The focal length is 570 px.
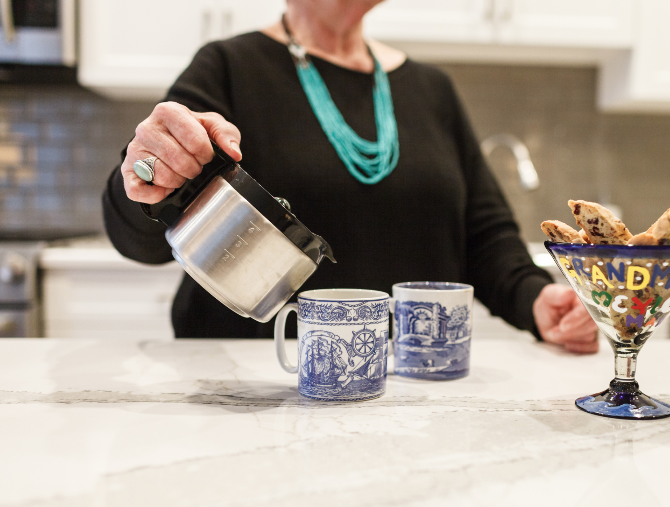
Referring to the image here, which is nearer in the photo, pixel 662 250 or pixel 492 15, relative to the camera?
pixel 662 250

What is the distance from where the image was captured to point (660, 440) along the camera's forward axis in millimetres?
495

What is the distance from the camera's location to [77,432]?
50cm

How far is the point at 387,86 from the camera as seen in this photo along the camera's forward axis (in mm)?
1187

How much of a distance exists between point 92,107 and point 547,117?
72.3 inches

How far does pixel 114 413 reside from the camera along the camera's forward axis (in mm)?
554

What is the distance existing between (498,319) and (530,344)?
2.91ft

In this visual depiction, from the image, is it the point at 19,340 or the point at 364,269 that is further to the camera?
the point at 364,269

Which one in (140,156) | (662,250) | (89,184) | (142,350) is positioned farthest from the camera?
(89,184)

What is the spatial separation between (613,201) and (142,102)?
1.96 meters

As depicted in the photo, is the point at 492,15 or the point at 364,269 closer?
the point at 364,269

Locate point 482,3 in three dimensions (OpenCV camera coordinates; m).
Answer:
(0.49, -0.84, 1.91)

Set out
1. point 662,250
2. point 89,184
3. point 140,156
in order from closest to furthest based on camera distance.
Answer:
point 662,250 < point 140,156 < point 89,184

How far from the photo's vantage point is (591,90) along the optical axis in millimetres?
2332

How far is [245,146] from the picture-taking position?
103 centimetres

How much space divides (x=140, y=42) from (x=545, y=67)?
5.14ft

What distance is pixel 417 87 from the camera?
122 centimetres

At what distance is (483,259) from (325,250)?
66 centimetres

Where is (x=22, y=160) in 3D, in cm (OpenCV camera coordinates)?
(-123, -37, 223)

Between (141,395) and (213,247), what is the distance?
7.6 inches

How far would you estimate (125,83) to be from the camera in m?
1.94

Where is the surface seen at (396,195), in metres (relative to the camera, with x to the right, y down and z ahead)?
(0.12, -0.11, 1.10)

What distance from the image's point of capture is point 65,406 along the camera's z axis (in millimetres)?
573
